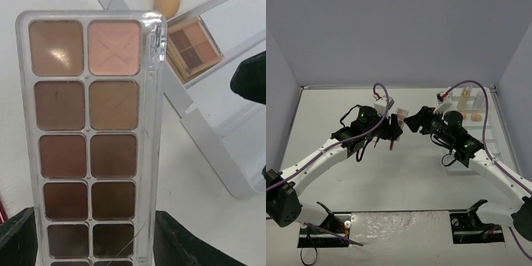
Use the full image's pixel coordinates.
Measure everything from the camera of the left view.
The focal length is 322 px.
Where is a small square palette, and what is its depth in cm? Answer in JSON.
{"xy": [193, 48], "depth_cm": 41.3}
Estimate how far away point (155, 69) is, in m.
0.117
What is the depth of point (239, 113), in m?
0.441
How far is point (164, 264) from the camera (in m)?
0.118
